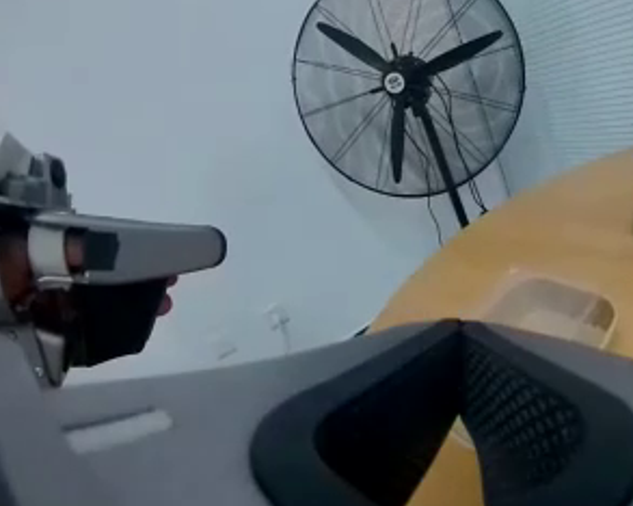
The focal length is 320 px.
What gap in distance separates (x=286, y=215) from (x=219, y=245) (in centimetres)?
119.5

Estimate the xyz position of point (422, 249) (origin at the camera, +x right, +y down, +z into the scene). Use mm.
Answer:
(487, -3, 1516)

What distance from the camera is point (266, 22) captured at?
44.44 inches

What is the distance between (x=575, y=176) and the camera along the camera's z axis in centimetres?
46.4

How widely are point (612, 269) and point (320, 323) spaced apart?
4.370 ft

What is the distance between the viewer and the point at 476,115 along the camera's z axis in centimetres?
84.7

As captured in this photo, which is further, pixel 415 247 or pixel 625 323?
pixel 415 247

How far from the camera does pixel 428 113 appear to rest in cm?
95.3

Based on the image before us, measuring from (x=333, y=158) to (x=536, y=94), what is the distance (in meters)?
0.738

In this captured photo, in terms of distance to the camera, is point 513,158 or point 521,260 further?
point 513,158

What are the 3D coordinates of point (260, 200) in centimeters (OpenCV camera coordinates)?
(-22.1, -19.8, 133.5)

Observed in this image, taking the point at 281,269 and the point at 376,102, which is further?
the point at 281,269

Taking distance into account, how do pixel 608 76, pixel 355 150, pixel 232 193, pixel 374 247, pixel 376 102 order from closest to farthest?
pixel 608 76 → pixel 376 102 → pixel 355 150 → pixel 232 193 → pixel 374 247

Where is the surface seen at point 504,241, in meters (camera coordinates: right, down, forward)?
(0.272, -0.007, 0.433)

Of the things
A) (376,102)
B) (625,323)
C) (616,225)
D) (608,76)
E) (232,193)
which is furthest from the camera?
(232,193)

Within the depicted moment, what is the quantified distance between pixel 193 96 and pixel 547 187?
48.04 inches

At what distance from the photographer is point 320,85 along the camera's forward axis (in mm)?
1007

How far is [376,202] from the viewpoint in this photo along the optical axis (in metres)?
1.407

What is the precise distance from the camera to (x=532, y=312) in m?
0.286

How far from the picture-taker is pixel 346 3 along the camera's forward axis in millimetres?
825

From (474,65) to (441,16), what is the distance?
17.9 cm

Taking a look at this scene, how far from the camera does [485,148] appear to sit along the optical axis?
0.870 metres

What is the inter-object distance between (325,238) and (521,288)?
3.787ft
